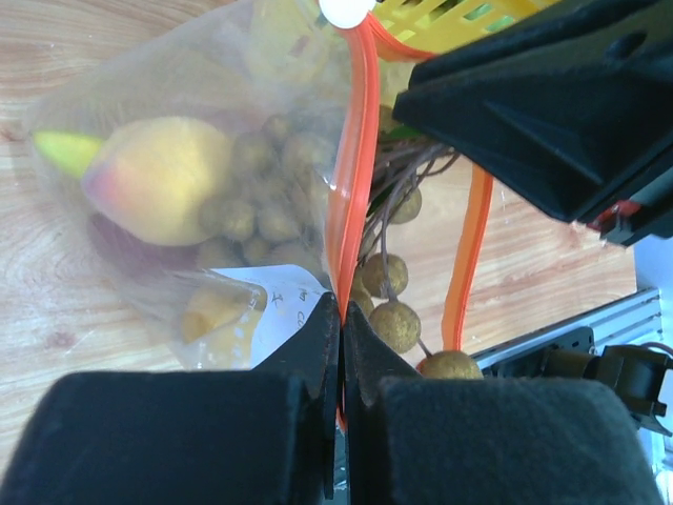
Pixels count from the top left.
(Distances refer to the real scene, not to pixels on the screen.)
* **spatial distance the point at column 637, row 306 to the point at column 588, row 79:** 0.702 m
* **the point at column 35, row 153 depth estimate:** 0.276 m
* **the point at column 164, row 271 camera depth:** 0.302 m
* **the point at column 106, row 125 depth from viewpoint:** 0.292 m
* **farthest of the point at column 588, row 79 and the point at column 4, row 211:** the point at column 4, row 211
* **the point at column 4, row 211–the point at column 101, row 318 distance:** 0.093 m
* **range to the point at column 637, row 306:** 0.662 m
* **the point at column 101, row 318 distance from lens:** 0.297 m
